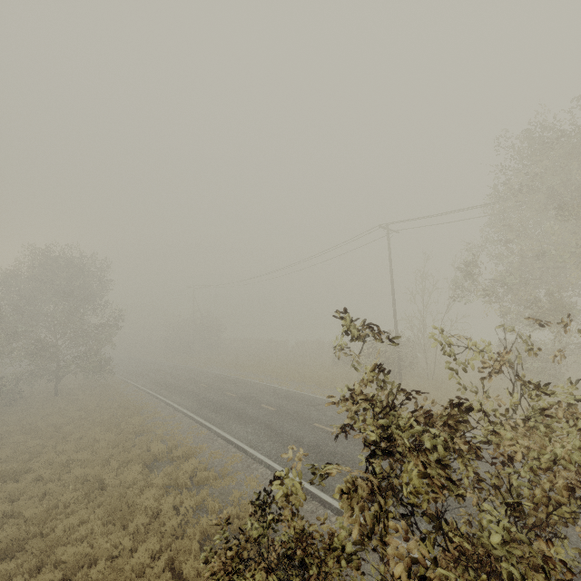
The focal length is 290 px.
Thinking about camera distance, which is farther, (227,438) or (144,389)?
(144,389)

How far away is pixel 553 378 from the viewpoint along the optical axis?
1669cm

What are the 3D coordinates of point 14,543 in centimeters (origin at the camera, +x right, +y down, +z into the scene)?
(-823, 753, 865)

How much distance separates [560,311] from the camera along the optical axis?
1356 cm

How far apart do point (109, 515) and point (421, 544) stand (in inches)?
453

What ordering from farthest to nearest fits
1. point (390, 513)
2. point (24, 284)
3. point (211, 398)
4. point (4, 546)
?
1. point (24, 284)
2. point (211, 398)
3. point (4, 546)
4. point (390, 513)

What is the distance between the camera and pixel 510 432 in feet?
13.0

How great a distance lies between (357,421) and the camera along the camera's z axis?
4.29m

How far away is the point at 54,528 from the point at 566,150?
23.4 m

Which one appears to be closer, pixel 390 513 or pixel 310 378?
pixel 390 513

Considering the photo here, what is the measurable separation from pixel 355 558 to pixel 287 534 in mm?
1300

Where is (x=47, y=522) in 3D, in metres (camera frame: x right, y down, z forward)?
(-8.13, 7.77, 9.73)

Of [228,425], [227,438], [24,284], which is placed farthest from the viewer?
[24,284]

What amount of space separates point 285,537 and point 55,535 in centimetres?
895

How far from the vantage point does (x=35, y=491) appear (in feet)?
37.5

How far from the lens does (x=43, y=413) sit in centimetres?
2206

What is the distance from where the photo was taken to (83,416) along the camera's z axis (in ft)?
67.4

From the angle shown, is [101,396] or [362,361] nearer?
[362,361]

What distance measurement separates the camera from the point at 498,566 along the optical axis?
344 cm

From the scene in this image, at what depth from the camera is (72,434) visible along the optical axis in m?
17.1

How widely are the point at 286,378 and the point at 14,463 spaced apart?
1843 cm

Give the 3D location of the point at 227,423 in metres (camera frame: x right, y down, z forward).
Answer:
(-3.62, 7.63, 16.67)

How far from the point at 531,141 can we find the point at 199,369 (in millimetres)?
34500
